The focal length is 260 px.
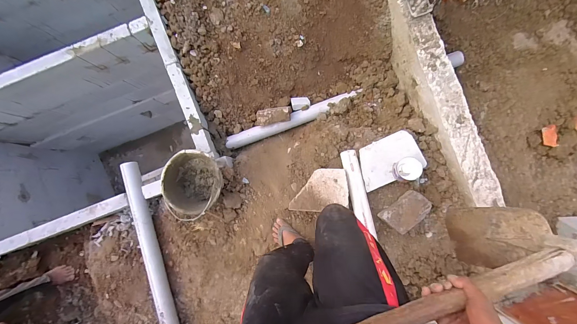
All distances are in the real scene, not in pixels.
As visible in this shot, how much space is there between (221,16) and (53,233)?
1.426 meters

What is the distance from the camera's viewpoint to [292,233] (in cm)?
116.6

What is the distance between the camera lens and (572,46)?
1.346 m

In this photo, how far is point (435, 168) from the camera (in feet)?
3.981

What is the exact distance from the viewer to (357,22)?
49.50 inches

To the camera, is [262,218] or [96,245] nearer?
[262,218]

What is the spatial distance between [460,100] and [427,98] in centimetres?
12.8

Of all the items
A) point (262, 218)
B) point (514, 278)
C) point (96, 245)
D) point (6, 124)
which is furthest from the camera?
point (6, 124)

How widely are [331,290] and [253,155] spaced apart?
1.075m

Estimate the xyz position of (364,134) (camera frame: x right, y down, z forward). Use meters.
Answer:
(0.379, -0.137, 1.276)

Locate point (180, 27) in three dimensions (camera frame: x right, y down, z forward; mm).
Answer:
(-562, -697, 1337)

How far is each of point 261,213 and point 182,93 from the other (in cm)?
76.6

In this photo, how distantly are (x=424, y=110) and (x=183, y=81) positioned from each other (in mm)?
1230

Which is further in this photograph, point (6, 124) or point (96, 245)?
point (6, 124)

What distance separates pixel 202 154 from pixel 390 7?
1095 mm

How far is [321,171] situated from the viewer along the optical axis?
45.90 inches

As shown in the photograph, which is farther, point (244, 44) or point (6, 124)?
point (6, 124)

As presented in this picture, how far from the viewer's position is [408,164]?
3.471 ft

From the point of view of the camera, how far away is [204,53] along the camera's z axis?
52.92 inches

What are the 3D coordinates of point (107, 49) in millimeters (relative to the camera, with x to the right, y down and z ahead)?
(-1021, -638, 1457)

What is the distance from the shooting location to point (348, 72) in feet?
4.696

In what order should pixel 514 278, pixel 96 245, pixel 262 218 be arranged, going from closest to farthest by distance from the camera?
1. pixel 514 278
2. pixel 262 218
3. pixel 96 245

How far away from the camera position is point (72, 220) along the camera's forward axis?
1381 millimetres
